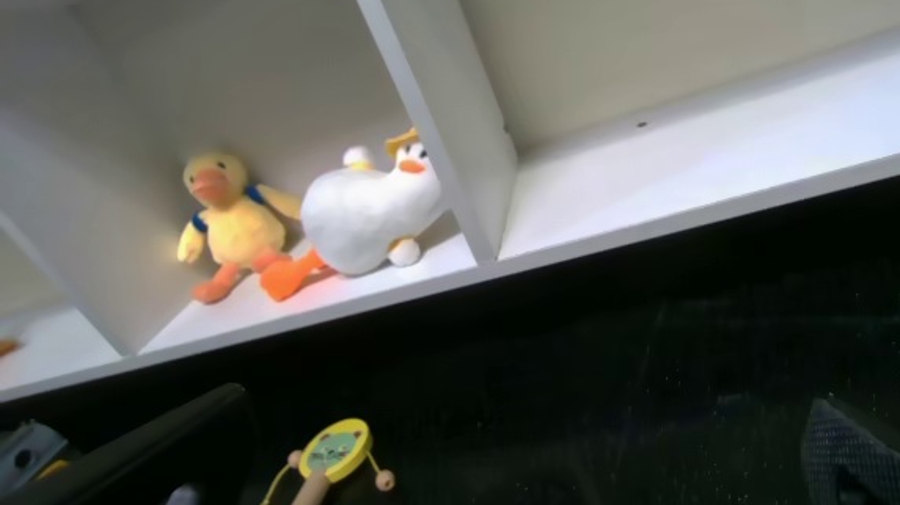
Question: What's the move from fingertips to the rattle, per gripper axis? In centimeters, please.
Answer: 11.2 left / 21.1 down / 15.9 forward

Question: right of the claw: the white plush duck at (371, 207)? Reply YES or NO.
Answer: NO

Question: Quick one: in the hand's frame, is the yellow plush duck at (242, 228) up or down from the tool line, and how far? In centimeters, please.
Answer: 12.7 down

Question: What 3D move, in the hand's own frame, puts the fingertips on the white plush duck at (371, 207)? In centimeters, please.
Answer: 9.0 left / 6.9 down / 23.7 forward

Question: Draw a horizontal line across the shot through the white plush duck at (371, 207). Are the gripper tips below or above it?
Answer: below

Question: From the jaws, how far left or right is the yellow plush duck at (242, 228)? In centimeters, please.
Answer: 23.0 left

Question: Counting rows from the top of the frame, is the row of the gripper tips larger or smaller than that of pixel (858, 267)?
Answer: larger

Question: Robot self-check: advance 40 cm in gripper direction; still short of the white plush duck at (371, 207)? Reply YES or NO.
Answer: NO

